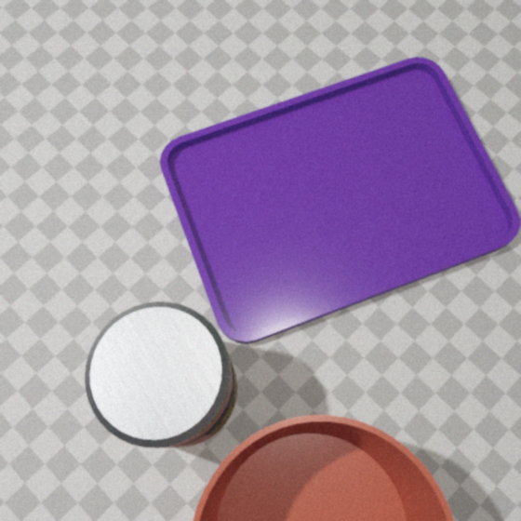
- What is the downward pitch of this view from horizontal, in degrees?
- 74 degrees.
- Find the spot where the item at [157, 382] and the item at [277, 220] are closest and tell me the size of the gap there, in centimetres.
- 0.9 cm.
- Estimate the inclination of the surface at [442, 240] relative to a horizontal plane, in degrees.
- 0 degrees.
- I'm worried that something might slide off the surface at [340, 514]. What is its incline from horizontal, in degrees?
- 0 degrees.
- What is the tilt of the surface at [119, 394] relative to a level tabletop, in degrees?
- 0 degrees.
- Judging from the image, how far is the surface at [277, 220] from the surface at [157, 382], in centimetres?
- 17.7 cm.
